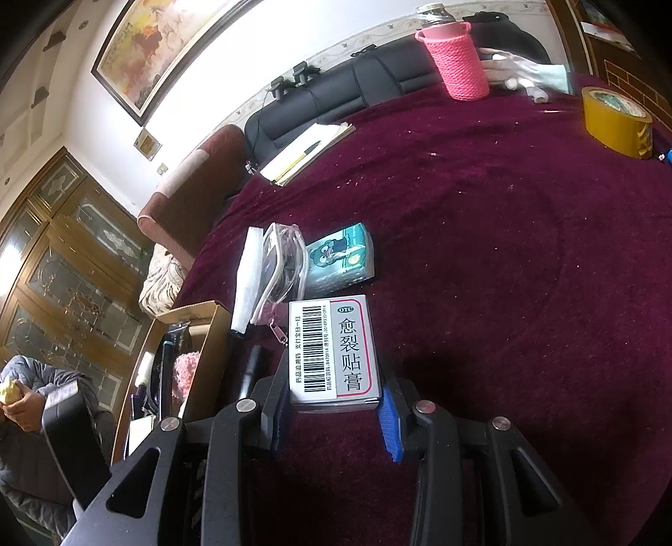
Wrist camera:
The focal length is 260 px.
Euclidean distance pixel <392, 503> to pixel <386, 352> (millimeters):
102
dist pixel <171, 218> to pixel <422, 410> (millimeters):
1454
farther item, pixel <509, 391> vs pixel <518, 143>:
pixel <518, 143>
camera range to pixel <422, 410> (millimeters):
76
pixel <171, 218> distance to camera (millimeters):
1148
